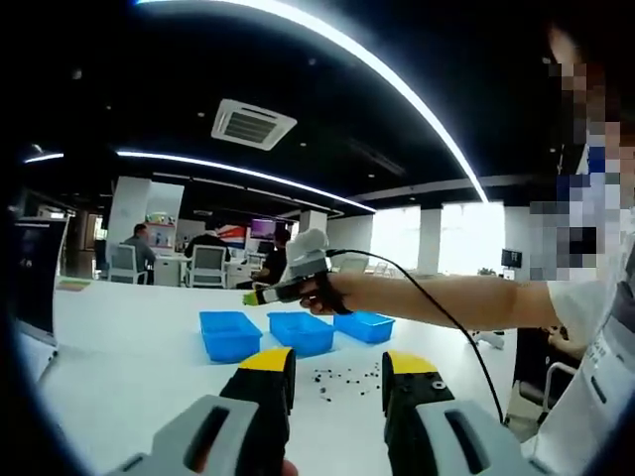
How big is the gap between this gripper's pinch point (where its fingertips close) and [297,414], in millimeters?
201

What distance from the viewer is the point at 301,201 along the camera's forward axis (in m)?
4.965

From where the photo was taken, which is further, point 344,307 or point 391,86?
point 391,86

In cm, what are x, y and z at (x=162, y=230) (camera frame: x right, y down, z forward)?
(-299.8, -46.5, 273.7)

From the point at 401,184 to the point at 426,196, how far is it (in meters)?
0.663

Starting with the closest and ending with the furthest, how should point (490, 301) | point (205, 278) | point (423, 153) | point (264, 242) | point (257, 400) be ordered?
1. point (257, 400)
2. point (490, 301)
3. point (205, 278)
4. point (423, 153)
5. point (264, 242)

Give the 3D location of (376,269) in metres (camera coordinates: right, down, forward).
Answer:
(0.969, 0.277, 4.705)

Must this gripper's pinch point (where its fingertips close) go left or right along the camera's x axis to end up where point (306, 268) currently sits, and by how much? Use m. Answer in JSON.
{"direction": "left", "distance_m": 0.042}

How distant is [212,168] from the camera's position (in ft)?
10.883

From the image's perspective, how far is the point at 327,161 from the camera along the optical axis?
3218 mm

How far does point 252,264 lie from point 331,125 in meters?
2.307

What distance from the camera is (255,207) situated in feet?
16.485

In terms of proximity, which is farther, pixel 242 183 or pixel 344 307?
pixel 242 183

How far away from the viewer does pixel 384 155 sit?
113.41 inches

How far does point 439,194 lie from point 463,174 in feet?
2.856

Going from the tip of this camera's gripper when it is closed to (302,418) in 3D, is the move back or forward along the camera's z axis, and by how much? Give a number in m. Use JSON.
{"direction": "forward", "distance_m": 0.094}

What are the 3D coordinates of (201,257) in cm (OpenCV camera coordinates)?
(-160.8, 0.3, 219.8)

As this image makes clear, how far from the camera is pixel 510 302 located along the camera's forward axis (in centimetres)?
23.6

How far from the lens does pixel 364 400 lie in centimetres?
27.4

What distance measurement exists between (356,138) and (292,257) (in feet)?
8.945

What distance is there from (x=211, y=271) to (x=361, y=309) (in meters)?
2.527

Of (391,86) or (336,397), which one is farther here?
(391,86)

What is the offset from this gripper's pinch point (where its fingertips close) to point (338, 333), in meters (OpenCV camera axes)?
(0.017, 0.176, 0.469)

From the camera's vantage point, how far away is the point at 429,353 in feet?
1.505

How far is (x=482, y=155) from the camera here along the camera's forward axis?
2.272m

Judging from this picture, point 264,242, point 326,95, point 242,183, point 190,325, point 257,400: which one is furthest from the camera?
point 242,183

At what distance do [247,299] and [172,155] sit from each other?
3.742m
